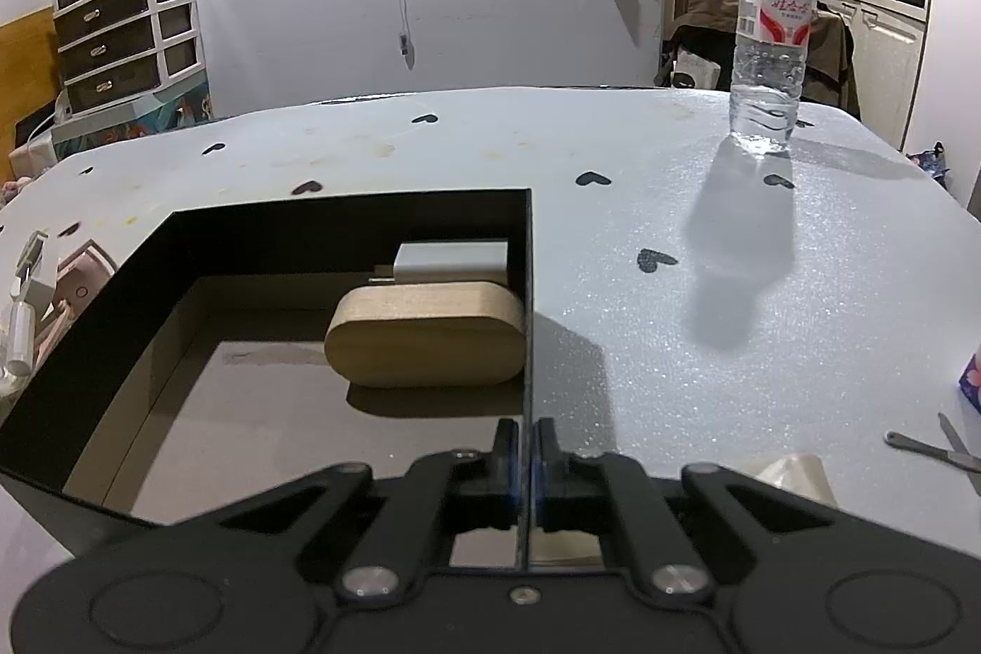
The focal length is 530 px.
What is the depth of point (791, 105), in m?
0.42
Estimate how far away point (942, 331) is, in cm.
24.4
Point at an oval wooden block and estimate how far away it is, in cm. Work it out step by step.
Position in the image: (425, 335)
Edges: (423, 283), (425, 387)
Size in pixels = √((425 − 423)² + (387 − 283)²) = 104 px
Real size ≈ 4.5 cm
Distance = focal length × real size ÷ size in pixels = 530 × 4.5 ÷ 104 = 22.9 cm
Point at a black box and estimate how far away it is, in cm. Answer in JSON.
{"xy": [256, 233], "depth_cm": 24.3}
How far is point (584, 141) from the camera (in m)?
0.46
